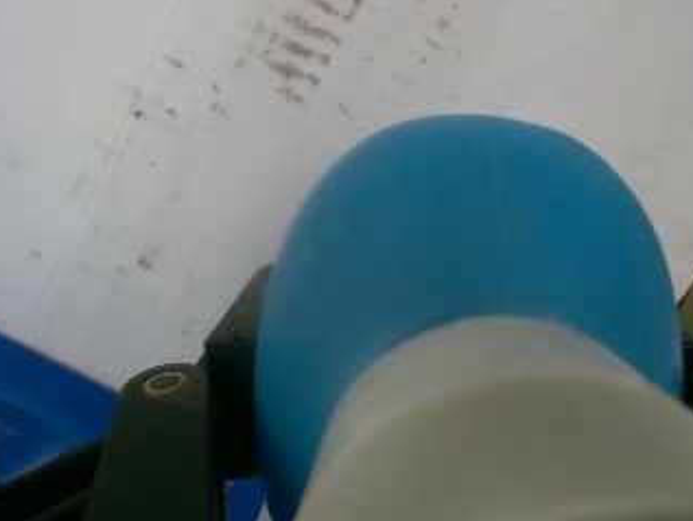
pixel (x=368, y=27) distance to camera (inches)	9.1
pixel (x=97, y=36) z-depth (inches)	9.5
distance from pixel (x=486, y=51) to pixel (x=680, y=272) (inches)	6.1
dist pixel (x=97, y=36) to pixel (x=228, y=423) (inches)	8.9
